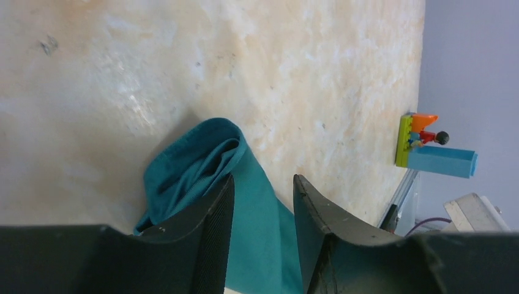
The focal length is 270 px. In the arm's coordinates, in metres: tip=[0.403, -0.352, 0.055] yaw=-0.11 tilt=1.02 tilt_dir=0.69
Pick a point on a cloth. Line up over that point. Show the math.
Cloth: pixel (210, 154)
Where the gripper would land: (219, 168)
Error right in the picture ≈ -0.016 m
Error up in the picture ≈ 0.013 m
Picture right, in the arm's axes = (cos(yaw), sin(yaw)) = (cos(-0.11), sin(-0.11)) = (0.994, -0.110)
Picture up, in the arm's axes = (-sin(yaw), cos(yaw)) = (0.110, 0.994)
Move = error right × picture right + error up × picture up = -0.016 × (0.994, -0.110) + 0.013 × (0.110, 0.994) = (-0.014, 0.015) m
New position = tip + move = (0.403, -0.352) + (-0.014, 0.015) = (0.389, -0.337) m
Length of the move = √((-0.014)² + 0.015²) = 0.021 m
Lined up before moving (within 0.02 m)? 0.021 ≥ 0.02, so no
